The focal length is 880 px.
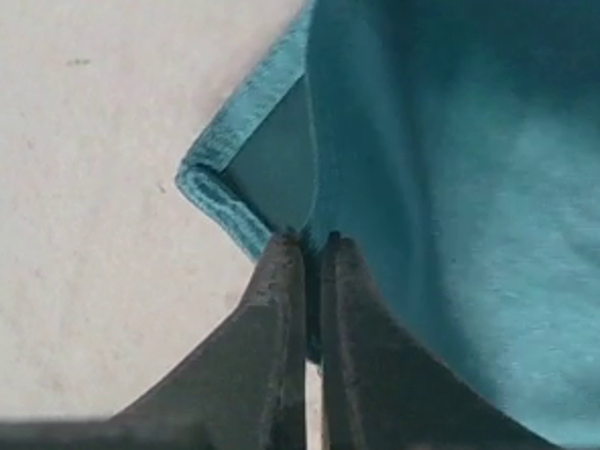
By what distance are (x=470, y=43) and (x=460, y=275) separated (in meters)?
0.05

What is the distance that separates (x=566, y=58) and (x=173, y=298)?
0.13 metres

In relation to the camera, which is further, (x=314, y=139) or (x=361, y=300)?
(x=314, y=139)

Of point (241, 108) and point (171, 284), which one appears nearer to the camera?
point (241, 108)

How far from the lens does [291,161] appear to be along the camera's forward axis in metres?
0.19

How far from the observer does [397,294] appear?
18.2 centimetres

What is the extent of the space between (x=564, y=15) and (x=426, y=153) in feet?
0.13

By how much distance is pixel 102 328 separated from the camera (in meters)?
0.26

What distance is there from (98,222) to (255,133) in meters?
0.07

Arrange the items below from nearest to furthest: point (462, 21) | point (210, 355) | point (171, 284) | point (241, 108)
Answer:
point (210, 355) < point (462, 21) < point (241, 108) < point (171, 284)

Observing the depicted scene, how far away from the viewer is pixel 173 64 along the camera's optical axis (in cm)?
20.4

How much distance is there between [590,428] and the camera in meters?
0.18

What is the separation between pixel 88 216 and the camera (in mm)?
242

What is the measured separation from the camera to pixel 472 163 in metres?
0.17

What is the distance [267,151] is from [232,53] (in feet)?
0.08

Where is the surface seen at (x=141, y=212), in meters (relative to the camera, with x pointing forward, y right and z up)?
(0.230, -0.041, 0.004)

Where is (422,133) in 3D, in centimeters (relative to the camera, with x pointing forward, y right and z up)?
(17.1, 2.4, 1.8)

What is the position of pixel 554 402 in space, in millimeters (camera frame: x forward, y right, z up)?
(180, 52, -36)

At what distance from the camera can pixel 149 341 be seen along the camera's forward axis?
0.821 ft

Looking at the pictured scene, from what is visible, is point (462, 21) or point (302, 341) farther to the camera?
point (462, 21)

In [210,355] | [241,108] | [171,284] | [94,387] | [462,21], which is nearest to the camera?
[210,355]

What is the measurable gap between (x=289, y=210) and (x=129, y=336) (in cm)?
8.2

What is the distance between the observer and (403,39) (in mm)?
165
